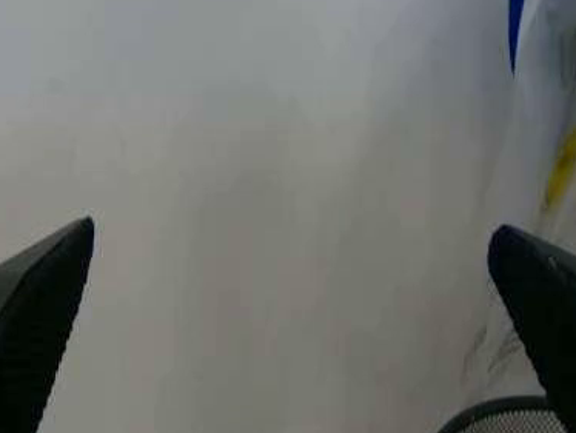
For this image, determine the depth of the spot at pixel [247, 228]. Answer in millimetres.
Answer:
502 mm
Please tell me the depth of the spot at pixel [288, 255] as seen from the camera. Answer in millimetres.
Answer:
511 mm
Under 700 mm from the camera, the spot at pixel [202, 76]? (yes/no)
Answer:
yes
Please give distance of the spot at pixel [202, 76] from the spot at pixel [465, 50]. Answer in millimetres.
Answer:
243 mm
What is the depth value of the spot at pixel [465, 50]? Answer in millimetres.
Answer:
478 mm
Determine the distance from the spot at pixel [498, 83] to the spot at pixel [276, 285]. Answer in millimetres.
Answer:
256 mm
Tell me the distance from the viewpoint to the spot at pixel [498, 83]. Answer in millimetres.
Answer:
487 mm
